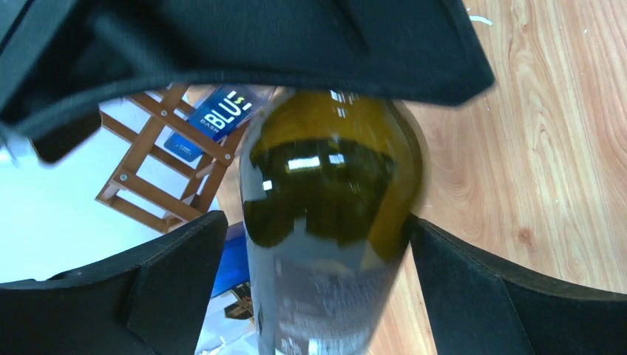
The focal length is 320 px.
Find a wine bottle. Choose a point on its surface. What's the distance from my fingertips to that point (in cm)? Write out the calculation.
Where the fingertips would meet: pixel (317, 220), depth ≈ 14.9 cm
Wine bottle: pixel (333, 164), depth ≈ 10.2 cm
Forward = object depth - fingertip depth = 10.2 - 14.9 = -4.7 cm
Right of the fingertips ≈ 0.5 cm
Down from the fingertips ≈ -2.4 cm
Straight-line distance = √(forward² + right² + down²) = √((-4.7)² + 0.5² + (-2.4)²) = 5.3 cm
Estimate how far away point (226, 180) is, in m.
0.671
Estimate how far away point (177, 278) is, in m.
0.100
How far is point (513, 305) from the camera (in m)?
0.069
